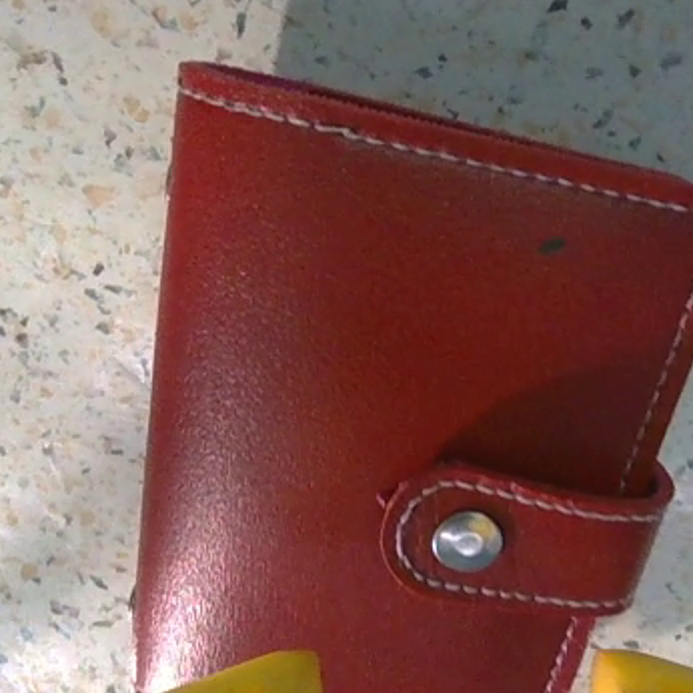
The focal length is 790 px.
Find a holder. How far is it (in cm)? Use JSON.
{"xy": [403, 373], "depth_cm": 10.4}
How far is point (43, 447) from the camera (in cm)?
13.9
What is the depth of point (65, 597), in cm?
15.2
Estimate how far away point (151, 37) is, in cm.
11.1
